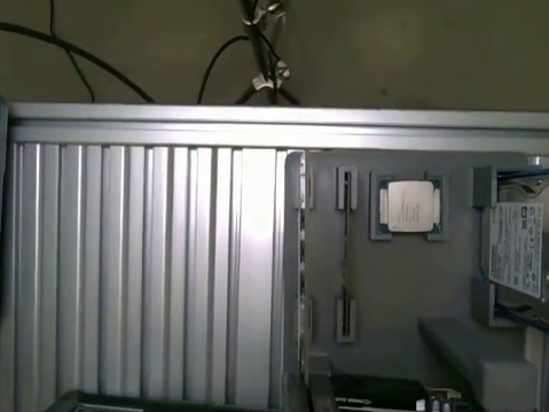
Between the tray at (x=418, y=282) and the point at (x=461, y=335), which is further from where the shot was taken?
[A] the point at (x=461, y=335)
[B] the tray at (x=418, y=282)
[B]
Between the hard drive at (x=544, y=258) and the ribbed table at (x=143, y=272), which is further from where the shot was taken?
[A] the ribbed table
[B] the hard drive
[A]
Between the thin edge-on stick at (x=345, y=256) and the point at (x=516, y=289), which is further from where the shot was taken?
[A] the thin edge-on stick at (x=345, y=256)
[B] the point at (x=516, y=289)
[A]
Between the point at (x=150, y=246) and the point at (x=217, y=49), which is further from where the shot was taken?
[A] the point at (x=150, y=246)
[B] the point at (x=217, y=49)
[B]
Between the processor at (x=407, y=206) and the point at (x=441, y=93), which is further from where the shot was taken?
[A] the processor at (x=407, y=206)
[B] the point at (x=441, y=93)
[B]
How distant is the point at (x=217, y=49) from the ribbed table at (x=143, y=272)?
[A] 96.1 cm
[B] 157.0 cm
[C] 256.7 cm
[A]
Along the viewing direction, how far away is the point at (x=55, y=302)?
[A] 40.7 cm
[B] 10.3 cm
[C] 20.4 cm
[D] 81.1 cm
[A]
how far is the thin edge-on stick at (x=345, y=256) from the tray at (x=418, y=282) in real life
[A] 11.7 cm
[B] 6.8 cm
[B]
